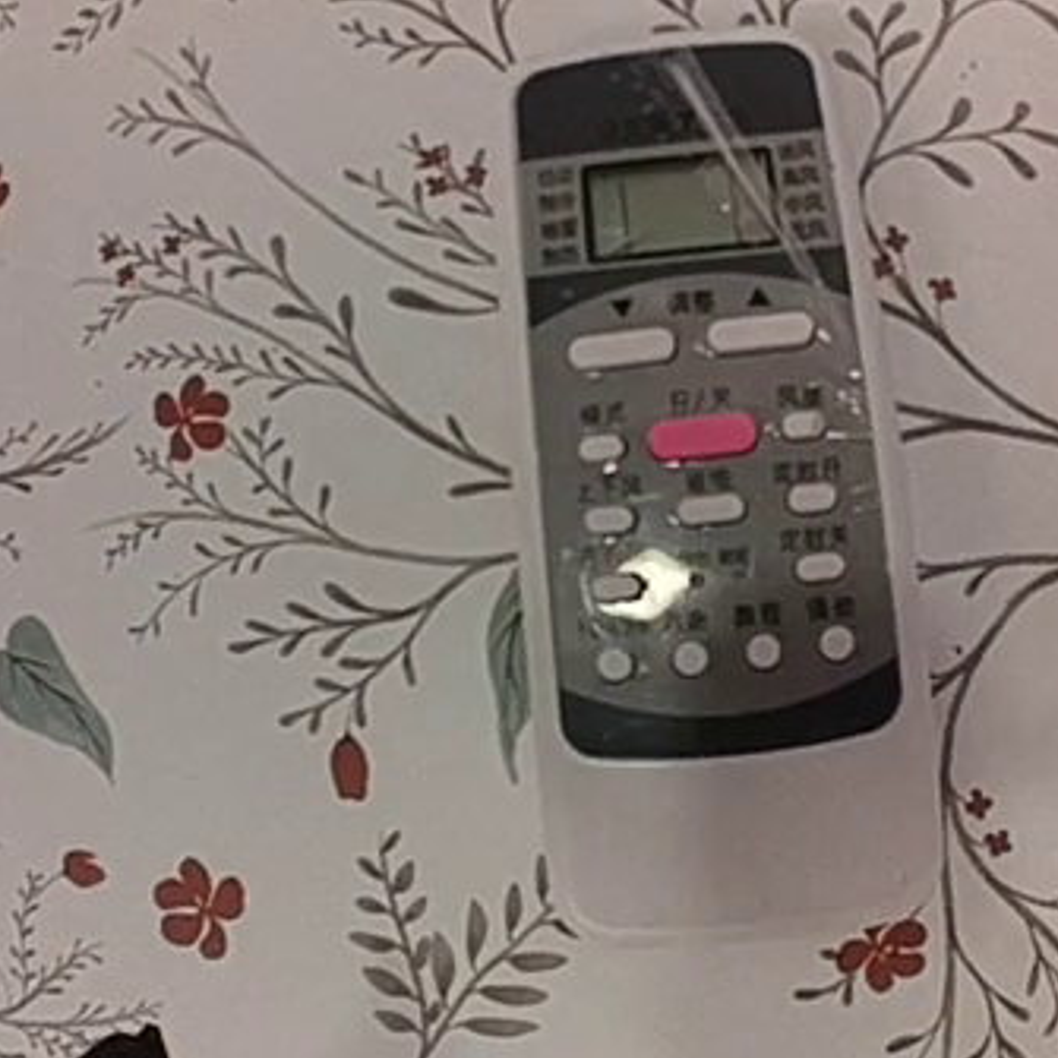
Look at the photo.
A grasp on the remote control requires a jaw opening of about 50 millimeters.
